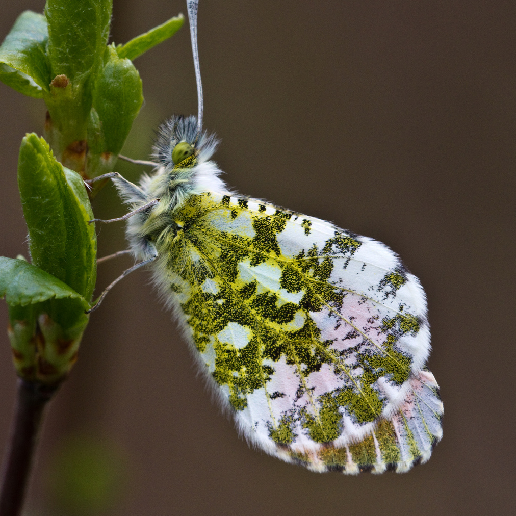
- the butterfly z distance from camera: 51 millimetres
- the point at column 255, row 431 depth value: 48 millimetres
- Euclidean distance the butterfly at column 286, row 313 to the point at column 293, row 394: 5 millimetres
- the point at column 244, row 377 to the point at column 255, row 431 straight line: 3 millimetres
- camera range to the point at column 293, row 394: 49 millimetres
